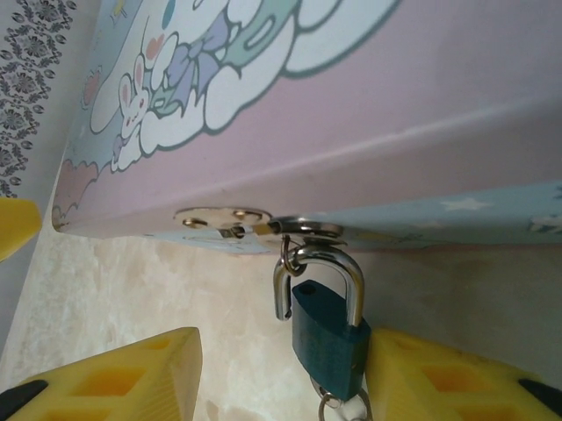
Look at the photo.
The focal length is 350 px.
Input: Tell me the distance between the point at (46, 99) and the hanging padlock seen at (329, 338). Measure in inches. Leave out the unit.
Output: 25.1
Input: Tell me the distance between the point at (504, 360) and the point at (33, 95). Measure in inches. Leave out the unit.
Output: 26.4
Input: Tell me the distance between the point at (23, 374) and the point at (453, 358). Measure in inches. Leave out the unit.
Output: 19.3
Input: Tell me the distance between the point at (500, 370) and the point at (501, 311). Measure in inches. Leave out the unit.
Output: 0.8
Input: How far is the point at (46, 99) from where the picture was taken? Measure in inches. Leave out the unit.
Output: 21.5
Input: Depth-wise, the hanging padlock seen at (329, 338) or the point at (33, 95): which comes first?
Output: hanging padlock seen at (329, 338)
